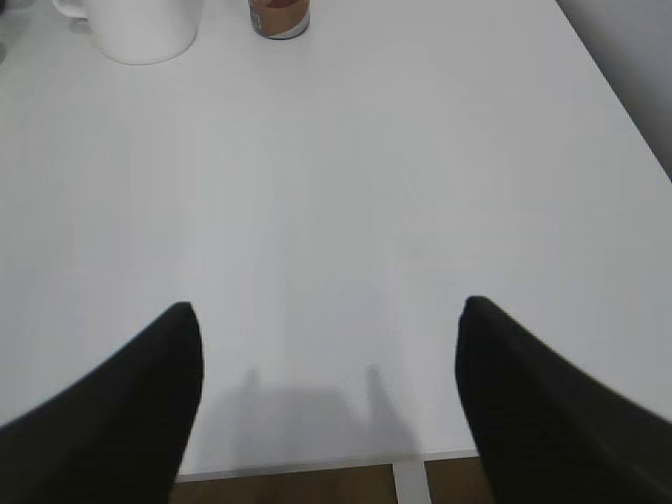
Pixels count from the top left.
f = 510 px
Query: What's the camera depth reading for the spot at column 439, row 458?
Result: 10.3 inches
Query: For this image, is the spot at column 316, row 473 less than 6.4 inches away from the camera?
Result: no
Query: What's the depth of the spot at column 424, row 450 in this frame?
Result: 10.3 inches
